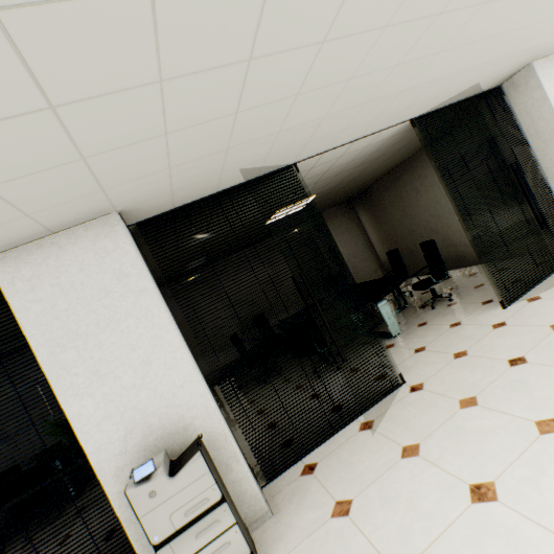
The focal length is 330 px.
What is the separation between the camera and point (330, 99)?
110 inches

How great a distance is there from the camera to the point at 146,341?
292 centimetres

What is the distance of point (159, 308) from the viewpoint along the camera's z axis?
9.75 feet

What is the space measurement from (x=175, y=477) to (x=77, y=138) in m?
2.25

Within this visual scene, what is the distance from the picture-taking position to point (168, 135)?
219 cm

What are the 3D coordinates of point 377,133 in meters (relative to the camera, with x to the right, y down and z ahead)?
(1.40, -1.98, 4.50)

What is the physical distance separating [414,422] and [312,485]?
114 cm

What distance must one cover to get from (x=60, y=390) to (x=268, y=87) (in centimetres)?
273

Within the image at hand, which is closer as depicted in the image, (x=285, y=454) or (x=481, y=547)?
(x=481, y=547)

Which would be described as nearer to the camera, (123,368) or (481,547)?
(481,547)

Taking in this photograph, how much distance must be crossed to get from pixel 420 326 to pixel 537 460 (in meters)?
3.53

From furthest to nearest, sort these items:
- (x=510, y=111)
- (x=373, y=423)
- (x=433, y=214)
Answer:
(x=433, y=214), (x=510, y=111), (x=373, y=423)

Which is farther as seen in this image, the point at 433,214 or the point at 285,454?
the point at 433,214

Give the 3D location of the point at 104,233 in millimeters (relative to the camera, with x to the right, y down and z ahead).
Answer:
(-1468, -375, 2936)

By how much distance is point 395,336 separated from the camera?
572 centimetres

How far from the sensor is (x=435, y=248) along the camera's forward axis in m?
6.11

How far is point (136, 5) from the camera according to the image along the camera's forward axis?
4.10 ft

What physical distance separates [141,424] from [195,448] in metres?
0.56

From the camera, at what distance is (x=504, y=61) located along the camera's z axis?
402 cm

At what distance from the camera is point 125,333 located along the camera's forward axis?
2882mm

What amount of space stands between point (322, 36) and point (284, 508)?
363 centimetres

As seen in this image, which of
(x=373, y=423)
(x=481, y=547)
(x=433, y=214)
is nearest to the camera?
(x=481, y=547)

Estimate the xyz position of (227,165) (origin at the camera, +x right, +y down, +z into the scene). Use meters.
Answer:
(-0.45, -1.04, 3.14)
